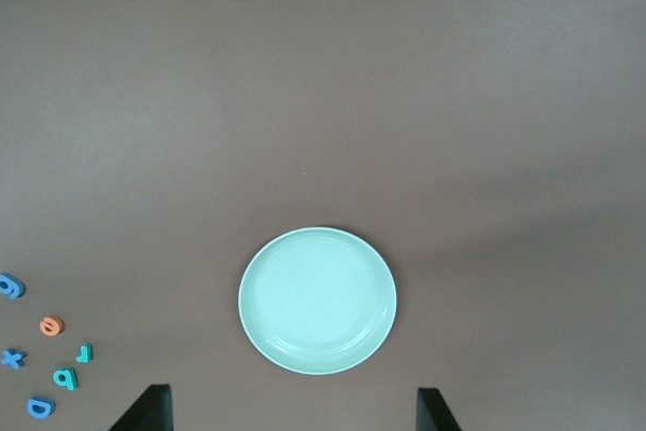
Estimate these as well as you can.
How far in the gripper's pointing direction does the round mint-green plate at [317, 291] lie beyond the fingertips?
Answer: about 0.373 m
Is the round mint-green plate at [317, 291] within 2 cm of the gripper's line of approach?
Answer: no
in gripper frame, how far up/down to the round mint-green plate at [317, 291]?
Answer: 0.043 m down
